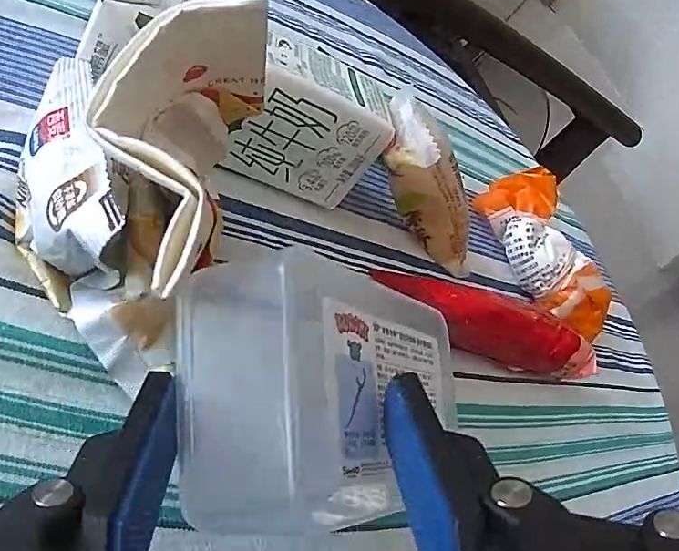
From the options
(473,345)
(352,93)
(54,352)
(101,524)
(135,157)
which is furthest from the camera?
(473,345)

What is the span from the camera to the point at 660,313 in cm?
186.6

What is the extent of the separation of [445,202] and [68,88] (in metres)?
0.158

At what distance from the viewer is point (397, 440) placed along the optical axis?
10.8cm

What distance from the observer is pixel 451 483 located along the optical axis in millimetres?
86

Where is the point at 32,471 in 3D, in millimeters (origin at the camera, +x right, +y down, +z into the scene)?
(-73, 49, 116)

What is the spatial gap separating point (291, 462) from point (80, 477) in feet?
0.133

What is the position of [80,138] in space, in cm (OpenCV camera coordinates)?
(-6.5, -3.4, 12.7)

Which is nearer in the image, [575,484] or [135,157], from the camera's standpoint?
[135,157]

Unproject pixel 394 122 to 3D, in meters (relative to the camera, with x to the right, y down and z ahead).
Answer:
(0.021, -0.058, 0.207)

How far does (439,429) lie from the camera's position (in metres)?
0.099

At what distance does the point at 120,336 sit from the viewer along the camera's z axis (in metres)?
0.134

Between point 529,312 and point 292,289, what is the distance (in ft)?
0.511

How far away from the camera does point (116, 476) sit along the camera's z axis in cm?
8.0

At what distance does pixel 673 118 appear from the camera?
6.998ft

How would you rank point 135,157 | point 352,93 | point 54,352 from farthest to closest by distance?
1. point 352,93
2. point 54,352
3. point 135,157

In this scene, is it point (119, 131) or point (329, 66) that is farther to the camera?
point (329, 66)

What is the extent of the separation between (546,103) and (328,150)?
81.3 centimetres

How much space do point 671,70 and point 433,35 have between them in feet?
7.490

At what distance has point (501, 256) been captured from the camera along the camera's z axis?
31.1 cm

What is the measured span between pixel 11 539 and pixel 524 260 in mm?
273

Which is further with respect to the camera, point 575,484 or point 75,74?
point 575,484

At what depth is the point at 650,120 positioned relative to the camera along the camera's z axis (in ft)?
7.313
